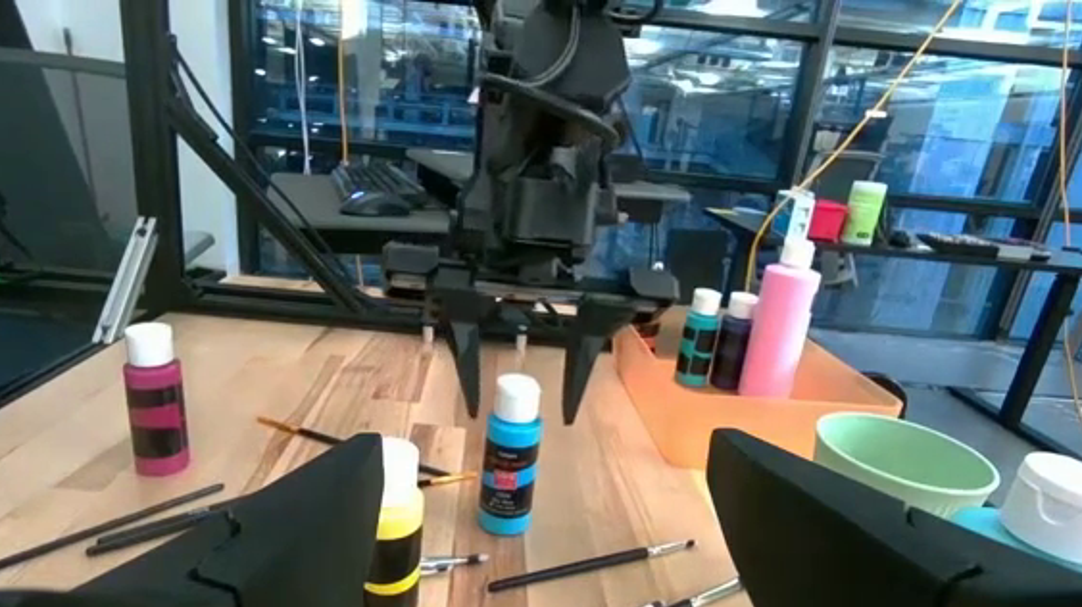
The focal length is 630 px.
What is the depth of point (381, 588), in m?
0.29
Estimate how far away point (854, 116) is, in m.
3.48
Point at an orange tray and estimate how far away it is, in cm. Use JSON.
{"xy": [685, 412], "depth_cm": 47.3}
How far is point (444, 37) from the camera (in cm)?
307.6
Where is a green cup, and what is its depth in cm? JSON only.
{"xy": [881, 450], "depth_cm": 35.1}
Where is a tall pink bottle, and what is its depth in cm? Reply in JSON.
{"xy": [790, 279], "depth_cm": 57.3}
